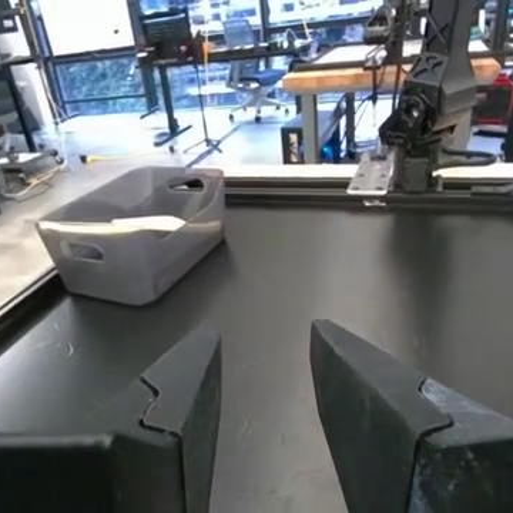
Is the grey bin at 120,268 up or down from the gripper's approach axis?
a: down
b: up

a

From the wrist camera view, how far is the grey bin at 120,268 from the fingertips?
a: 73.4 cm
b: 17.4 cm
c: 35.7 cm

c

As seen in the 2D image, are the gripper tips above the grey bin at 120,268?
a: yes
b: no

b

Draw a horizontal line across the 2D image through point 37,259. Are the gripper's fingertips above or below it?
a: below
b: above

a

